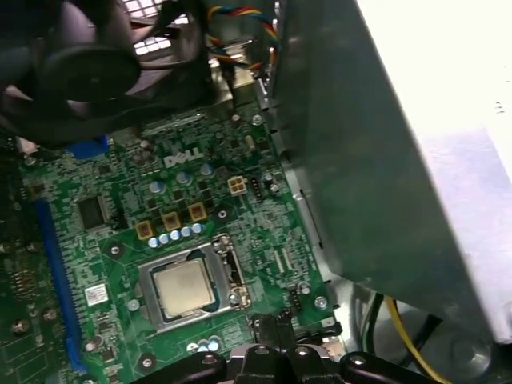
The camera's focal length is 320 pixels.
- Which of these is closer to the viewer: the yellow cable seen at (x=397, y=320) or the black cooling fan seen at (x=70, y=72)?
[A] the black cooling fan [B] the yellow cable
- A
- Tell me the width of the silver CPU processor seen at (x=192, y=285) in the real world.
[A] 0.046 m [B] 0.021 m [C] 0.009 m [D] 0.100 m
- A
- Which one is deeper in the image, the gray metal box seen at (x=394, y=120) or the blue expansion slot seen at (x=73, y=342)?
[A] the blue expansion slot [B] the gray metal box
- A
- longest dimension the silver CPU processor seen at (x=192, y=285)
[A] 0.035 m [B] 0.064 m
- B
